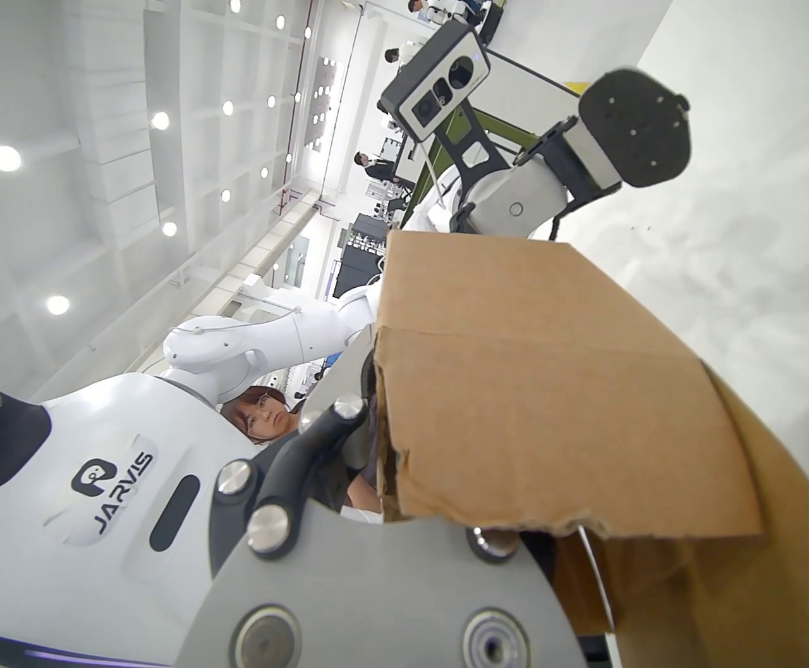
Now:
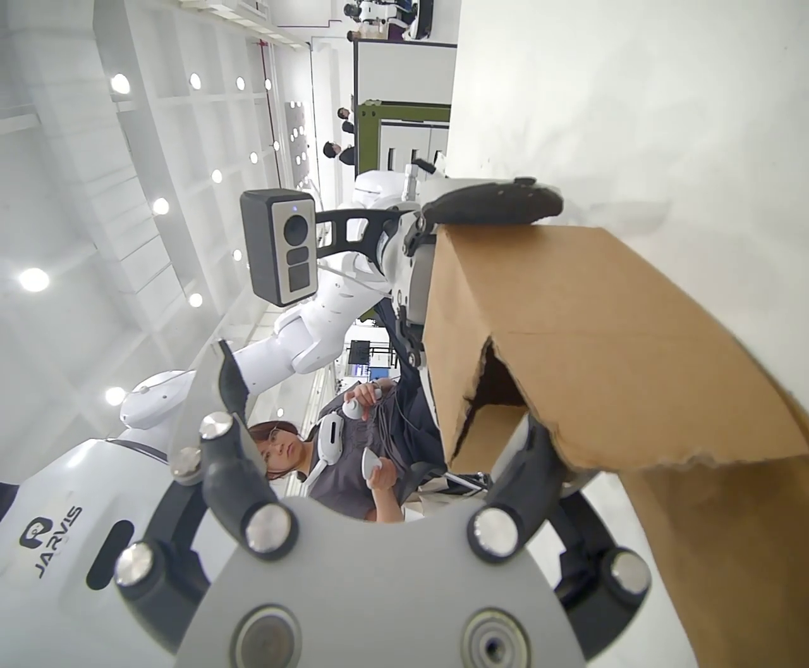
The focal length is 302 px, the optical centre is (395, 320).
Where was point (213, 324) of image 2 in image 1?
[180, 259]
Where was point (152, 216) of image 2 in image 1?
[148, 127]
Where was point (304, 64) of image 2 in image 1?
[350, 26]
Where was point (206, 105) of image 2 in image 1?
[238, 32]
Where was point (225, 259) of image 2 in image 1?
[211, 196]
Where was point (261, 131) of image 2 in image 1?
[287, 78]
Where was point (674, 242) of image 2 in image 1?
out of view
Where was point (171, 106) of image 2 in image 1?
[202, 21]
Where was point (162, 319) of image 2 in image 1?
[128, 239]
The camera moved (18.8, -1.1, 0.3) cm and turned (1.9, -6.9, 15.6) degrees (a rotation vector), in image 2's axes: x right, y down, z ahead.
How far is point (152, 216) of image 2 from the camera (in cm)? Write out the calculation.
Match in image 1: (148, 127)
Lens distortion: too large to triangulate
Depth by eye: about 470.7 cm
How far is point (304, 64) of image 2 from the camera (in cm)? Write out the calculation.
Match in image 1: (350, 26)
Lens distortion: too large to triangulate
Depth by eye: about 630.4 cm
